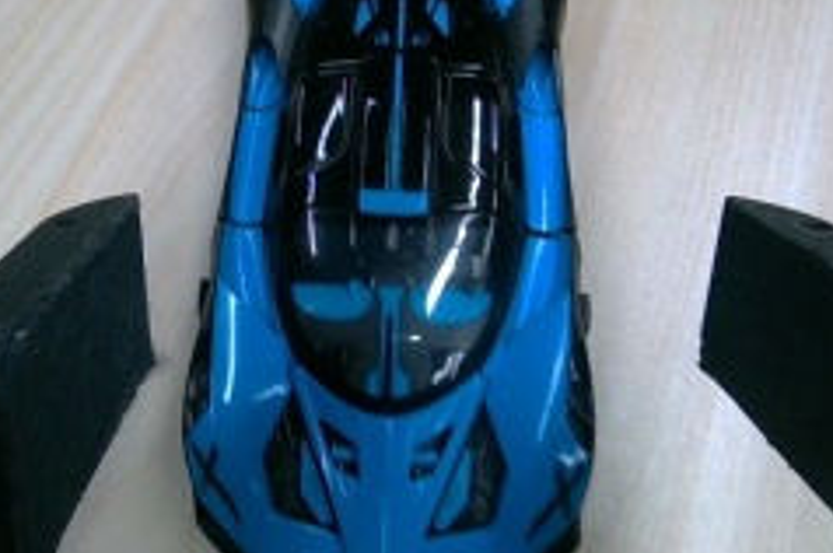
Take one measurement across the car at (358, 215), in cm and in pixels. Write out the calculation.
Real size ≈ 6.3 cm
Edges: (218, 215), (572, 215)
Size in pixels = 572 − 218 = 354 px
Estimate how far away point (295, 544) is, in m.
0.12
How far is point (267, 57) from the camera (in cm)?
14.6
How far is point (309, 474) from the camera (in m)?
0.12
